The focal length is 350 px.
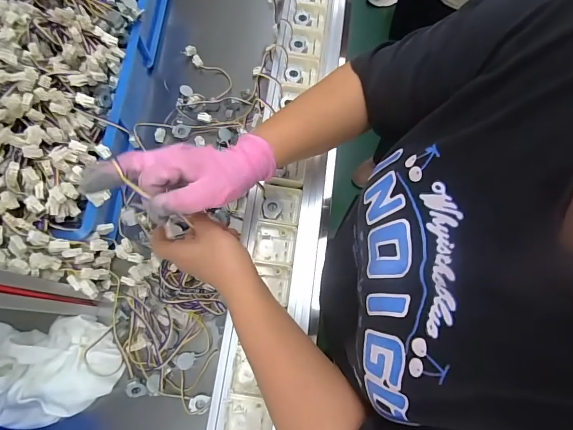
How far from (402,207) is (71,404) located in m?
0.53

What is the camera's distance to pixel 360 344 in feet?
0.96

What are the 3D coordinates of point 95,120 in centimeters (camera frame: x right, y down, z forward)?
(-31.1, -15.4, 57.6)

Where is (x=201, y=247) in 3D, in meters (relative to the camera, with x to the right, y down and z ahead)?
(-0.084, 0.032, 0.346)

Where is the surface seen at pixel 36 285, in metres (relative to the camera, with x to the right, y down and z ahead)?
(-0.316, 0.088, 0.447)

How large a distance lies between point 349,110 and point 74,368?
520mm

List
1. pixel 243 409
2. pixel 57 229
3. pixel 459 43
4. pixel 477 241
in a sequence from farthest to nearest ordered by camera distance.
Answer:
pixel 57 229
pixel 243 409
pixel 459 43
pixel 477 241

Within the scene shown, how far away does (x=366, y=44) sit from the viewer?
2.07 meters

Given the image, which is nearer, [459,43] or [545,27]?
[545,27]

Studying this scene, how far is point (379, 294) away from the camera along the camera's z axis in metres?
0.28

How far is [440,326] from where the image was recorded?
0.23 m

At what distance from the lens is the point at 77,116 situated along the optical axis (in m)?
0.55

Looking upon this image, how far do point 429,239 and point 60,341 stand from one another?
557mm

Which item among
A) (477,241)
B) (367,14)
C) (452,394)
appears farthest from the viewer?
(367,14)

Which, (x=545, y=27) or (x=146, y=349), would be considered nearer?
(x=545, y=27)

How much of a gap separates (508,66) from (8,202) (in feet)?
1.89

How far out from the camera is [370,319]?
28.4 centimetres

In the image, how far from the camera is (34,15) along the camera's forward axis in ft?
1.82

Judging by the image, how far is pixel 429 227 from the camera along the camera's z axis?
26.6cm

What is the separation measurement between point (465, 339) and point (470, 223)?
0.246 feet

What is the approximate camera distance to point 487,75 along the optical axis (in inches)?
9.34

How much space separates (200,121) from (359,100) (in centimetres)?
37.9
